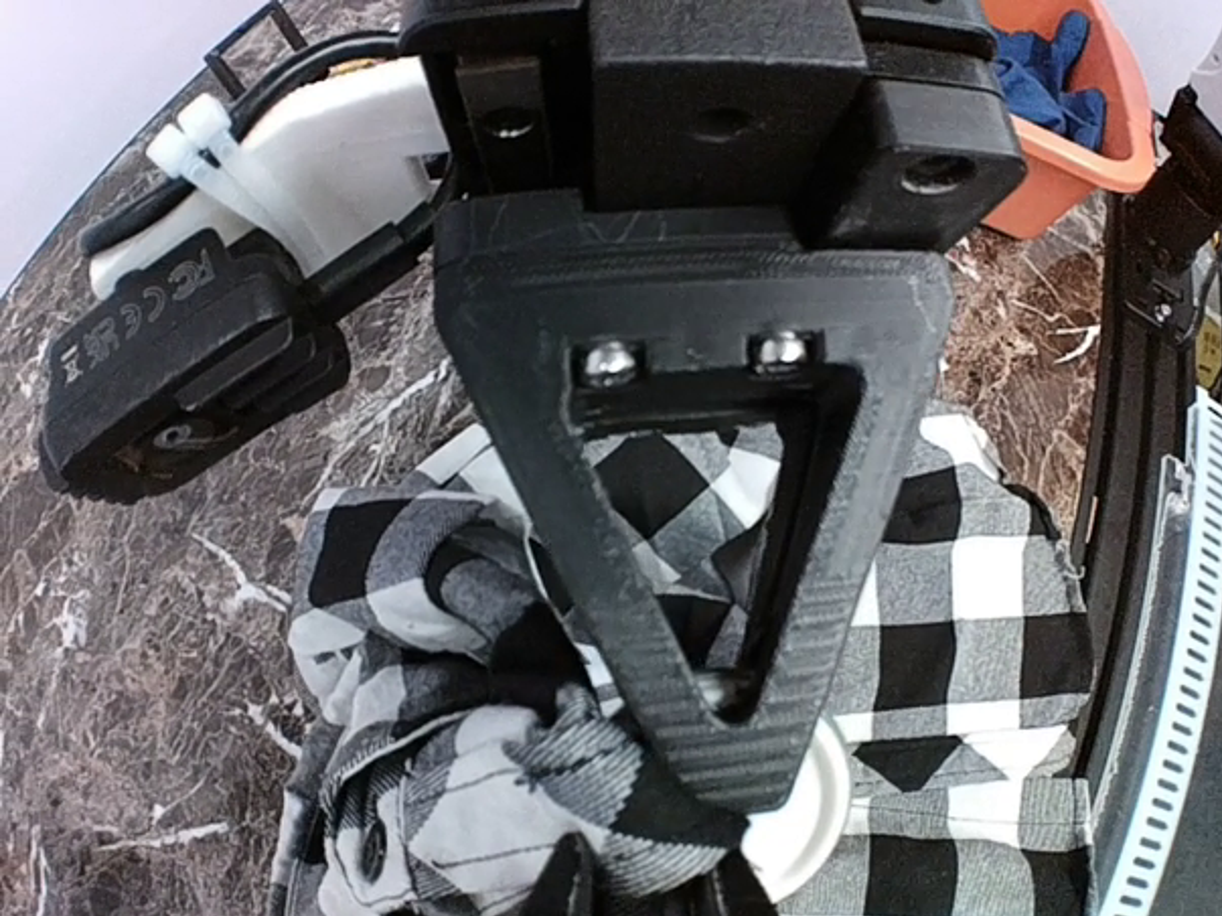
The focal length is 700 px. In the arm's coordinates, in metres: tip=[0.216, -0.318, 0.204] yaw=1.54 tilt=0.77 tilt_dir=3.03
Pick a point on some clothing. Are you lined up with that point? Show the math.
Clothing: at (461, 748)
Going straight down, the gripper lands at: (610, 779)
Error right in the image ≈ -0.031 m
Error up in the image ≈ 0.016 m
Image right, in the arm's axes = (cos(yaw), sin(yaw)) = (cos(1.54), sin(1.54)) = (0.031, 1.000)
Image up, in the arm's axes = (-sin(yaw), cos(yaw)) = (-1.000, 0.031)
Move = error right * image right + error up * image up = -0.031 * (0.031, 1.000) + 0.016 * (-1.000, 0.031) = (-0.017, -0.031) m
Target = tip + move = (0.216, -0.318) + (-0.017, -0.031) = (0.199, -0.349) m
Distance to move = sqrt((-0.017)^2 + (-0.031)^2) = 0.035 m
Lined up (within 0.02 m)? 0.035 >= 0.02, so no
